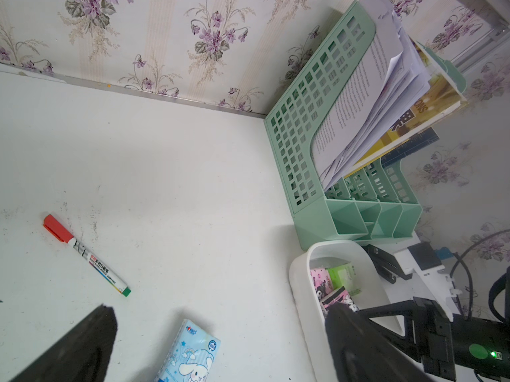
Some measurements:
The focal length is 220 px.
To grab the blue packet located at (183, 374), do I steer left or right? Left
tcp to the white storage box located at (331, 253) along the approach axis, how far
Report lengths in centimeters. 27.5cm
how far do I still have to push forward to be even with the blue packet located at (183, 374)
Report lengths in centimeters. 7.8cm
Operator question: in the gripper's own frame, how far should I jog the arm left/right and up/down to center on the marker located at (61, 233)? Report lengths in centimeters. Left 20.9cm; down 9.2cm
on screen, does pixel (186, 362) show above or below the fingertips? Below
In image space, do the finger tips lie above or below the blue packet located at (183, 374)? Above
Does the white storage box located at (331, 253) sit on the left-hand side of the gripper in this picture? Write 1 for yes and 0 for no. 0
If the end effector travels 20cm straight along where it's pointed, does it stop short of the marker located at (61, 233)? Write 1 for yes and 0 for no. 0
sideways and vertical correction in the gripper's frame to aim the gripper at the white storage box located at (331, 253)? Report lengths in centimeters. Right 21.5cm; down 21.9cm
